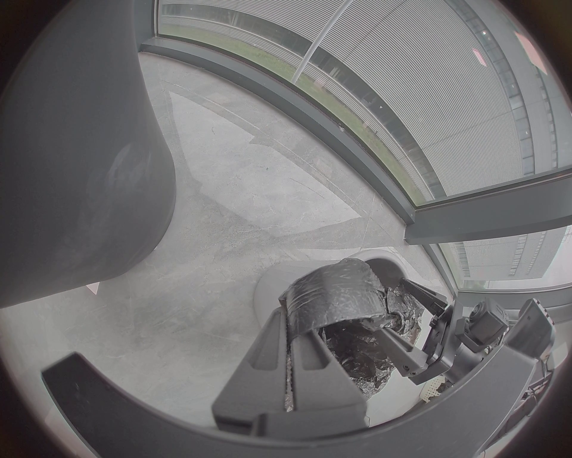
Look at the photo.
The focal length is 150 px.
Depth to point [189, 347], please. about 251 mm
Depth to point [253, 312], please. about 317 mm
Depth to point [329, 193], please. about 424 mm
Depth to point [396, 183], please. about 504 mm
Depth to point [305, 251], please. about 382 mm
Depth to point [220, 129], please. about 318 mm
